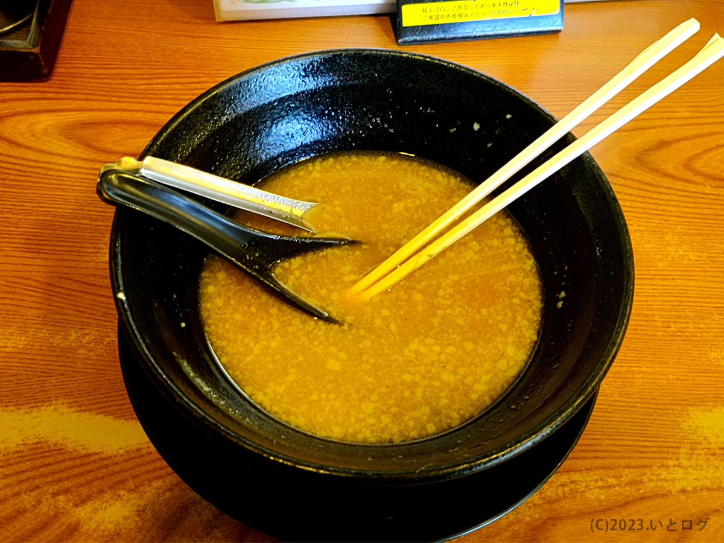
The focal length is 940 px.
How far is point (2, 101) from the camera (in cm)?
50.5
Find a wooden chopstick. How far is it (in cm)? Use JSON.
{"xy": [536, 146], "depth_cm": 40.4}
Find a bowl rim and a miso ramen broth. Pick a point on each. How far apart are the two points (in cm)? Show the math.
Bowl rim: pixel (413, 470), depth ≈ 33.3 cm
Miso ramen broth: pixel (388, 332), depth ≈ 42.0 cm
Gap in the image plane ≈ 4.4 cm
Depth gap = 42.0 − 33.3 = 8.7 cm
Distance = √(gap in the image plane² + depth gap²) = √(4.4² + 8.7²) = 9.7 cm
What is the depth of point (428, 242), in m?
0.434
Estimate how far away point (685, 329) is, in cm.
44.2
